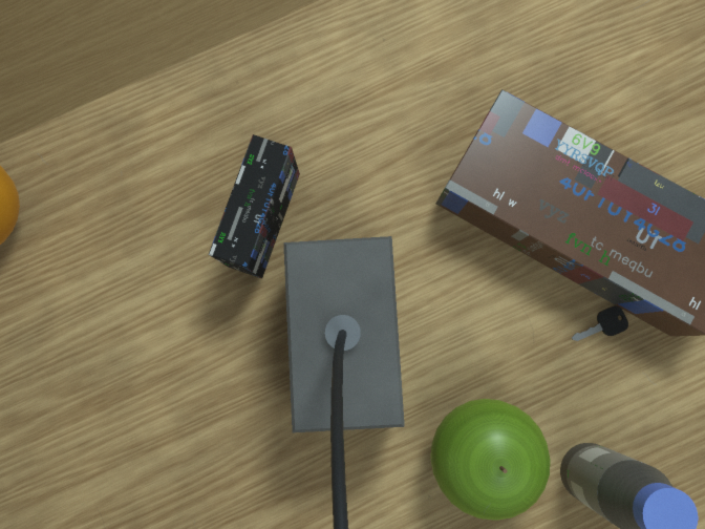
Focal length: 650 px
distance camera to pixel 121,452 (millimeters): 487
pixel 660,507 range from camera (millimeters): 364
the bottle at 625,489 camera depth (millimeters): 388
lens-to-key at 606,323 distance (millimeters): 496
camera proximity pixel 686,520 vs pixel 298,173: pixel 686,520
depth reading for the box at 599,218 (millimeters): 457
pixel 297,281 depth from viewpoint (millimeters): 415
